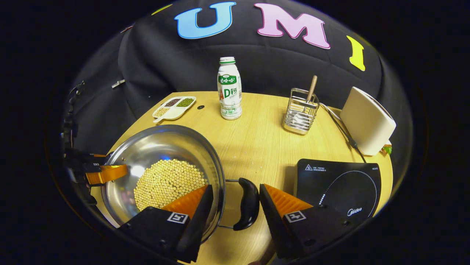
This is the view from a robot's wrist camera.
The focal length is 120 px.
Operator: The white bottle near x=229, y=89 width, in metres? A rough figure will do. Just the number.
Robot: 0.06
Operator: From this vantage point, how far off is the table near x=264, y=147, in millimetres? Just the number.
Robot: 275
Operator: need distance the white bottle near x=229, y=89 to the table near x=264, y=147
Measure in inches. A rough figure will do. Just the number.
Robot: 7
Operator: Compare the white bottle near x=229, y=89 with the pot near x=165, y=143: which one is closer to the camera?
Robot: pot
